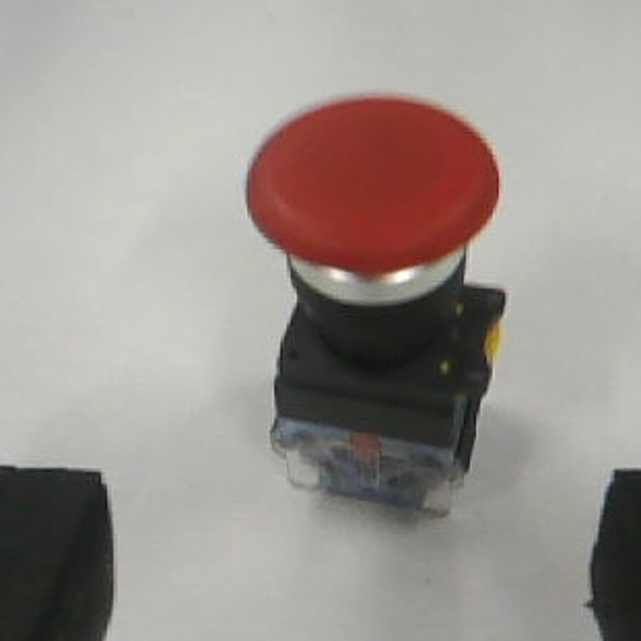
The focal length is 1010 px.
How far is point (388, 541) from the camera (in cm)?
18.1
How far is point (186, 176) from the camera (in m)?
0.26
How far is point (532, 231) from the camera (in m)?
0.24
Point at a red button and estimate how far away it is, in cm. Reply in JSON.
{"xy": [372, 184], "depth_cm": 12.7}
